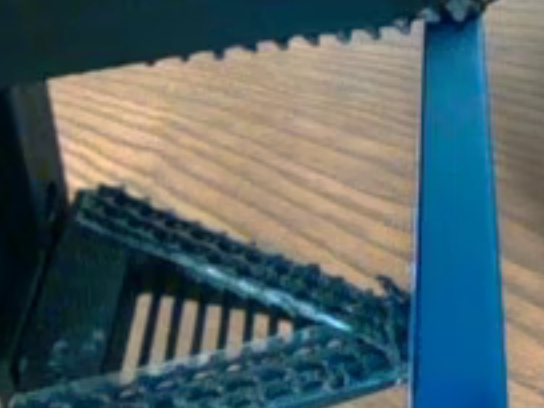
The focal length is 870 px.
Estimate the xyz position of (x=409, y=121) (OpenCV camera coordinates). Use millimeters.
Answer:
(58, -35, 360)

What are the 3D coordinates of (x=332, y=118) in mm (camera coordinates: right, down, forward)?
(28, -39, 394)

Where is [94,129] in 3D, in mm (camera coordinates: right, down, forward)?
(-108, -46, 541)

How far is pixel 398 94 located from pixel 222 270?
22.2 centimetres

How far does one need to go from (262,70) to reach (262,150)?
2.24 inches

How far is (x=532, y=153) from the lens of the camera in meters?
0.310

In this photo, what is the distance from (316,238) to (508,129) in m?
0.091

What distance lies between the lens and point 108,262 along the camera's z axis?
0.174 meters

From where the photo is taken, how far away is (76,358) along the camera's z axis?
0.158 meters

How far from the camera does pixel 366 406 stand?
301 mm

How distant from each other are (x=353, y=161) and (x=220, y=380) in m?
0.226

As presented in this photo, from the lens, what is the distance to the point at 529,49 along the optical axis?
337mm

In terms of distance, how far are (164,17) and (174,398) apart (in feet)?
0.256

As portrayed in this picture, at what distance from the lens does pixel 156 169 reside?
470 millimetres

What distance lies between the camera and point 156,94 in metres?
0.513

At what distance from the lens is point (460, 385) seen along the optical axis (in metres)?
0.068

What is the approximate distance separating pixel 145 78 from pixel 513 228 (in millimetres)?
295

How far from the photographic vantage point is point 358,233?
346 millimetres
